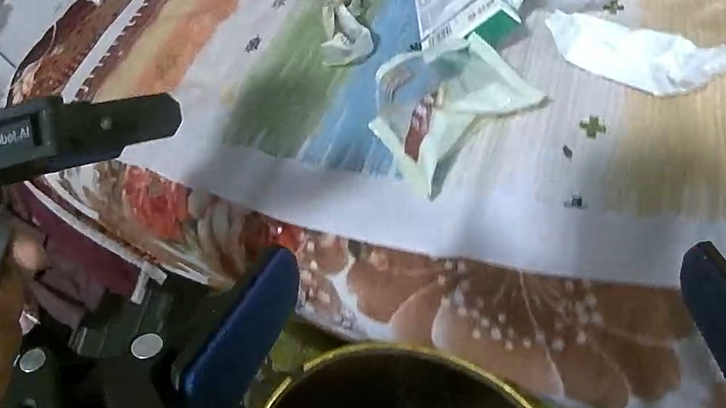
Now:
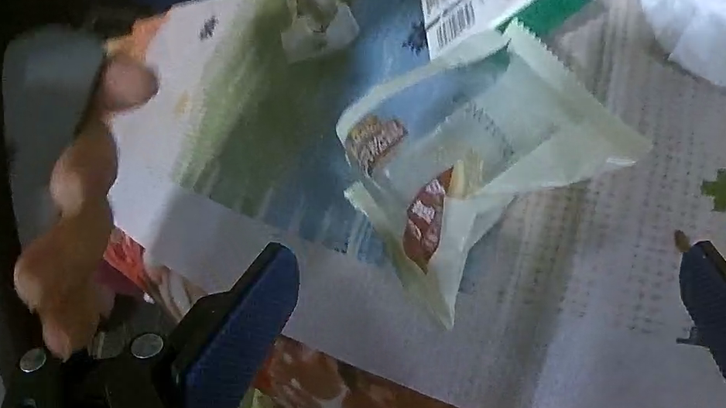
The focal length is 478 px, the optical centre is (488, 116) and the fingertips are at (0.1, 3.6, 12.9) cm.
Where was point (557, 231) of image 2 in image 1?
[493, 147]
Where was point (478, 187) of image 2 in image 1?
[451, 104]
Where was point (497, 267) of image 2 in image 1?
[456, 168]
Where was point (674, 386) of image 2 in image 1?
[564, 231]
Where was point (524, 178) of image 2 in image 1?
[474, 104]
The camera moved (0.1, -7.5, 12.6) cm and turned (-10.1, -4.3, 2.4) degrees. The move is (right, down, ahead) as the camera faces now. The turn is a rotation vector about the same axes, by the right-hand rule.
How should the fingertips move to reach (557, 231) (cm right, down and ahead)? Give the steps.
Same point in image 1: (493, 147)
Lens distortion: small
Without the rotation = (493, 147) rotated by (10.1, 4.3, -2.4) degrees = (529, 61)
Shift in y = 61 - 231 = -170 px
Pixels from centre = 61 - 116 = -55 px
Depth = (focal length * move down - pixels from centre * move ahead) / shift = (478 * (-7.5) - (-55) * 12.6) / (-170) = (-3585 - (-693)) / (-170) = -2892 / (-170) = 17.0 cm
Right of the camera = (x - centre x) * depth / focal length = (557 - 488) * 17.0 / 478 = 2.5 cm
Down from the camera = (y - centre y) * depth / focal length = (231 - 116) * 17.0 / 478 = 4.1 cm
Offset = (right, down, depth) - fingertips = (2.5, 4.1, 17.0) - (0.1, 3.6, 12.9) = (2.4, 0.5, 4.1) cm
Between the fingers? no
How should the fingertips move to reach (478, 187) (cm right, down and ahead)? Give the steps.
Same point in image 1: (451, 104)
Lens distortion: small
Without the rotation = (451, 104) rotated by (10.1, 4.3, -2.4) degrees = (484, 19)
Shift in y = 19 - 187 = -168 px
Pixels from centre = 19 - 116 = -97 px
Depth = (focal length * move down - pixels from centre * move ahead) / shift = (478 * (-7.5) - (-97) * 12.6) / (-168) = (-3585 - (-1222.2)) / (-168) = -2362.8 / (-168) = 14.1 cm
Right of the camera = (x - centre x) * depth / focal length = (478 - 488) * 14.1 / 478 = -0.3 cm
Down from the camera = (y - centre y) * depth / focal length = (187 - 116) * 14.1 / 478 = 2.1 cm
Offset = (right, down, depth) - fingertips = (-0.3, 2.1, 14.1) - (0.1, 3.6, 12.9) = (-0.4, -1.5, 1.2) cm
Between the fingers? maybe
